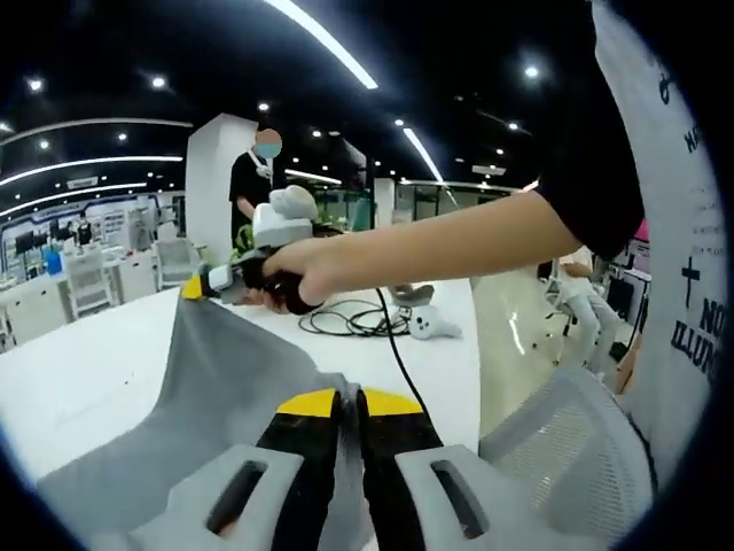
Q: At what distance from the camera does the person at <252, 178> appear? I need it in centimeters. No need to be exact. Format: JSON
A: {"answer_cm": 144}
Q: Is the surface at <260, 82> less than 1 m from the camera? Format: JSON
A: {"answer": false}
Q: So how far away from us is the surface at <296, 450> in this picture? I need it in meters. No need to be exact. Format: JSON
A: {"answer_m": 0.06}
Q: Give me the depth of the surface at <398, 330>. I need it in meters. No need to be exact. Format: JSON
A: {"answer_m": 0.62}
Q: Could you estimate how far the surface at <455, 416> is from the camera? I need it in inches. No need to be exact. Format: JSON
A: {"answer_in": 13}
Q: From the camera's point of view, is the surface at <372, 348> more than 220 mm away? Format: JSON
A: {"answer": true}
